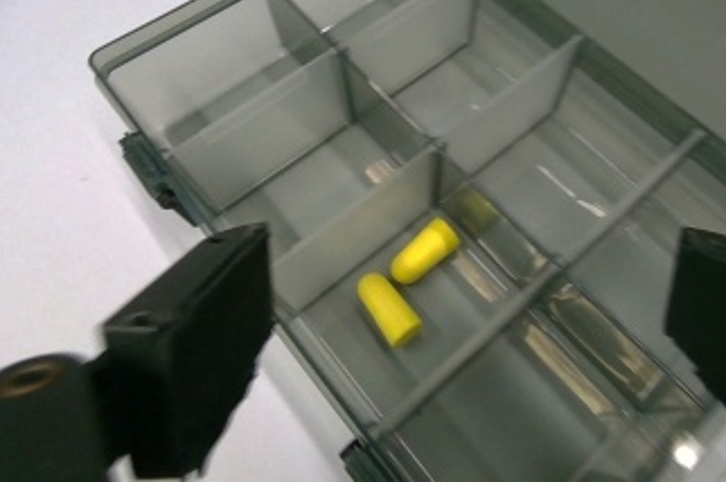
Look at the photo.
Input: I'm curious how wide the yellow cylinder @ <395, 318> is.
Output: About 11 mm.
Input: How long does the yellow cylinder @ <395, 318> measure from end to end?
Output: About 24 mm.
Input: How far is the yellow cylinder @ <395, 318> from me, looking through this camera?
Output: About 151 mm.
